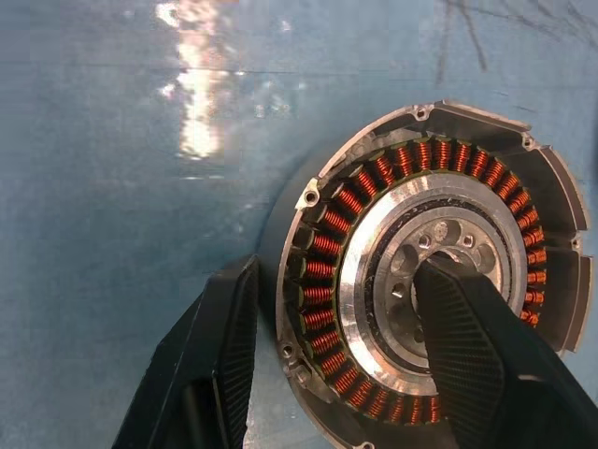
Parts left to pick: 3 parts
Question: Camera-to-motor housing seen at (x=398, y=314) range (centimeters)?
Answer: 10.3 cm.

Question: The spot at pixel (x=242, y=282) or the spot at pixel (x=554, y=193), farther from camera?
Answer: The spot at pixel (x=554, y=193).

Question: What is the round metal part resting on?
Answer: It is resting on a scuffed, shiny blue surface.

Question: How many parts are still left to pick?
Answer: There are 3 parts left to pick.

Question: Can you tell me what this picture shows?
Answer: A black two-fingered gripper is reaching around a round metal motor part with a ring of copper coils, which sits on a scuffed blue surface.

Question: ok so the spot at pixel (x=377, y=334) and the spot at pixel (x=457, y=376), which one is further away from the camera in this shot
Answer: The spot at pixel (x=377, y=334).

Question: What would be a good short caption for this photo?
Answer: Gripper at an open motor

